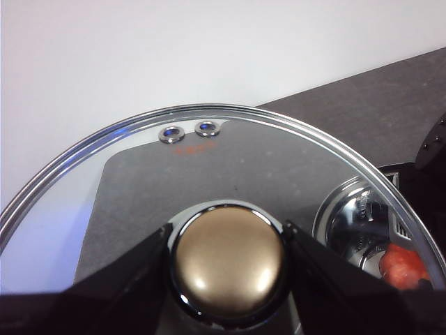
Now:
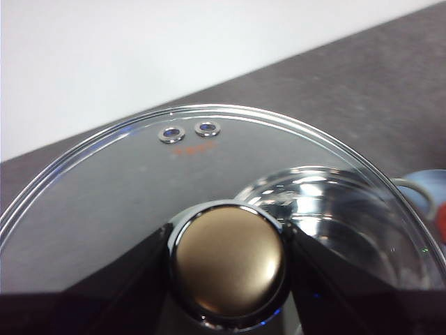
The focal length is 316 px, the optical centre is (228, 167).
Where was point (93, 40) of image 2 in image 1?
[209, 45]
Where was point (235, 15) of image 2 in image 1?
[342, 20]
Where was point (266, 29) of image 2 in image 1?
[372, 34]
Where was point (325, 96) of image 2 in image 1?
[433, 102]
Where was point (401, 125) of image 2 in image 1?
out of view
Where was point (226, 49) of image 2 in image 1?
[328, 54]
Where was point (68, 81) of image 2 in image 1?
[185, 81]
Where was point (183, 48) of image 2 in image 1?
[287, 53]
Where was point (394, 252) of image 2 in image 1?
out of view
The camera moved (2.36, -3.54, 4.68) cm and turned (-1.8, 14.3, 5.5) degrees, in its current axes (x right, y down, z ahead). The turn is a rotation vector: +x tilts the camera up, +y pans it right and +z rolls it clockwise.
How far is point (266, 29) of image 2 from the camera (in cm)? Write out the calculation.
Match in image 1: (372, 34)
Lens distortion: small
With the camera's turn undone = (372, 34) rotated by (1.8, -14.3, -5.5) degrees = (274, 23)
Disparity in x = 274 - 266 = 8 px, too small to triangulate
Depth by eye ≈ 81.7 cm
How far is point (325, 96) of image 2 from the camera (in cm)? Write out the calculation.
Match in image 1: (433, 102)
Lens distortion: small
With the camera's turn undone = (433, 102) rotated by (1.8, -14.3, -5.5) degrees = (329, 86)
Disparity in y = 86 - 96 = -10 px
Pixels from centre = 86 - 167 = -81 px
Depth = (focal length * move down - pixels from centre * move ahead) / disparity = (316 * (-3.54) - (-81) * 4.68) / (-10) = (-1118.64 - (-379.08)) / (-10) = -739.56 / (-10) = 74.0 cm
